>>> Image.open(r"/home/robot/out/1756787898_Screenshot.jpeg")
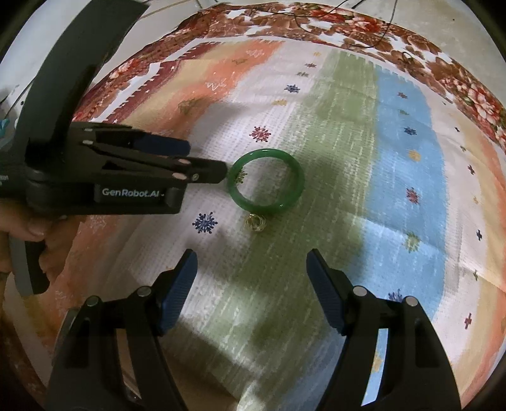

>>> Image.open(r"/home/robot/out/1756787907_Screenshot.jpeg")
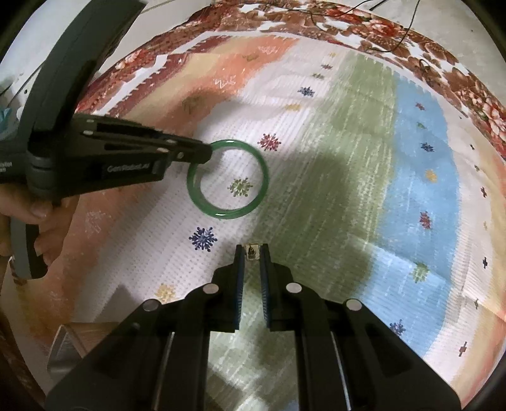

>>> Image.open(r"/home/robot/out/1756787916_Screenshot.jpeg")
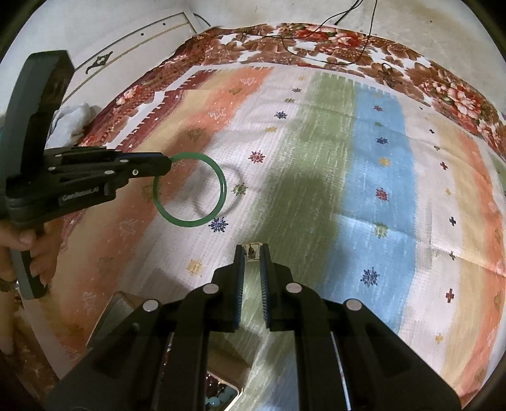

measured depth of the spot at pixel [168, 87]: 49.0 centimeters
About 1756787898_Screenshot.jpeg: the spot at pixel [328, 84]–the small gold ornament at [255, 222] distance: 25.9 centimeters
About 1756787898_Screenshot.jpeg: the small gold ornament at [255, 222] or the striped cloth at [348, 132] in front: The small gold ornament
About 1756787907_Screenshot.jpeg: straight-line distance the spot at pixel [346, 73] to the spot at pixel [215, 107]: 23.8 centimeters
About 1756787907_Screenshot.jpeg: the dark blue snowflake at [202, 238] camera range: 16.0 centimeters
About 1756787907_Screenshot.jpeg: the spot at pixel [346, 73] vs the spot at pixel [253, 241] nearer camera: The spot at pixel [253, 241]
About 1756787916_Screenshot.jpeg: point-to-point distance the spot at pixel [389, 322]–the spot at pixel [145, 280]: 29.6 centimeters
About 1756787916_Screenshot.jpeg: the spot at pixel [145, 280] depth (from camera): 20.7 centimeters
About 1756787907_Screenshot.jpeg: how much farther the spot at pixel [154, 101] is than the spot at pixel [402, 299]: 14.8 centimeters
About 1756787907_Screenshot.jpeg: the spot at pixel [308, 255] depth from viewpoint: 14.7 centimeters
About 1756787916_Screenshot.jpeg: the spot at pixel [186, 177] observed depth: 28.5 centimeters
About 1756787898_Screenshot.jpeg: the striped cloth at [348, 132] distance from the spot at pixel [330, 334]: 21.7 centimeters
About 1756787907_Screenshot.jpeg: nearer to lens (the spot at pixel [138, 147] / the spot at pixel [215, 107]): The spot at pixel [138, 147]
